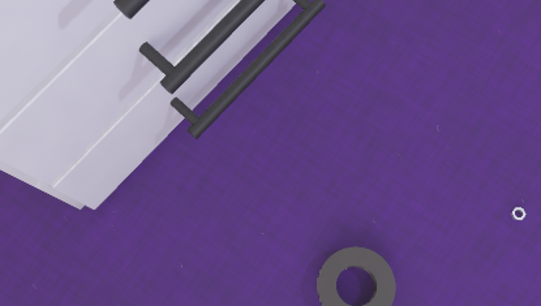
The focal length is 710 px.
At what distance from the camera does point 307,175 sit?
0.604 metres

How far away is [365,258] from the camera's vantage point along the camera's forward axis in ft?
1.863

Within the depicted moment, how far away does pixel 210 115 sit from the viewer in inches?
21.64

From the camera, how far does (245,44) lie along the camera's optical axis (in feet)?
1.974

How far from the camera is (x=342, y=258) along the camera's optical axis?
568 mm

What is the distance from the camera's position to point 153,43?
0.454 metres

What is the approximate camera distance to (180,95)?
563 millimetres

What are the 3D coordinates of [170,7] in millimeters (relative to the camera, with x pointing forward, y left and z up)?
(437, 62, 90)

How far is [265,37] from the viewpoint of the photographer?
0.633m

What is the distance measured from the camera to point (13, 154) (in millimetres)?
411
